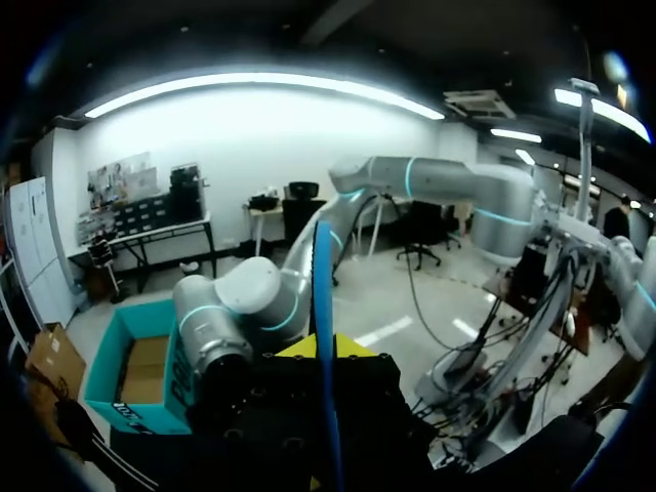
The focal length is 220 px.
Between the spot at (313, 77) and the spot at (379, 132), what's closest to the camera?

the spot at (313, 77)

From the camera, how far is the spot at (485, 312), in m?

around 1.80 m

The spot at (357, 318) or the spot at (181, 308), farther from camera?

the spot at (357, 318)

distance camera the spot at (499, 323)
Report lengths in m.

around 1.58 m

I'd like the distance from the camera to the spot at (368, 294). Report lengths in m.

around 2.20 m

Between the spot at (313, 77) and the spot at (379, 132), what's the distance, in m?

around 1.64 m

